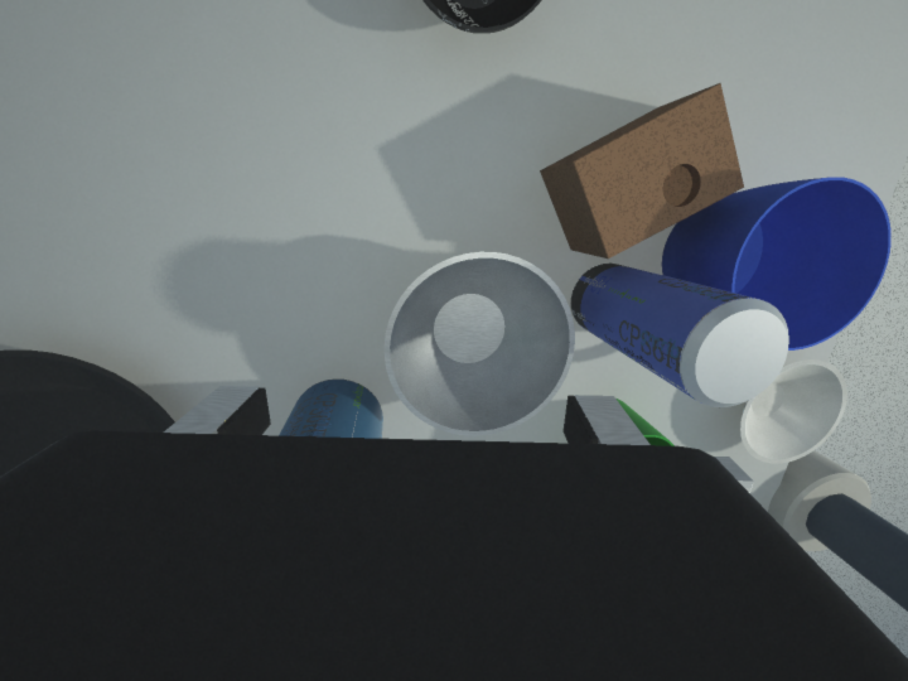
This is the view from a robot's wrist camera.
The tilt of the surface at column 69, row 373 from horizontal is 29°.
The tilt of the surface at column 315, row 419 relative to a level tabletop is 90°.
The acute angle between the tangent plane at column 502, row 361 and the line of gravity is 45°.
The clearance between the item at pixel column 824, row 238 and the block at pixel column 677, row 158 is 0.3 in.
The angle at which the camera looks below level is 71°.
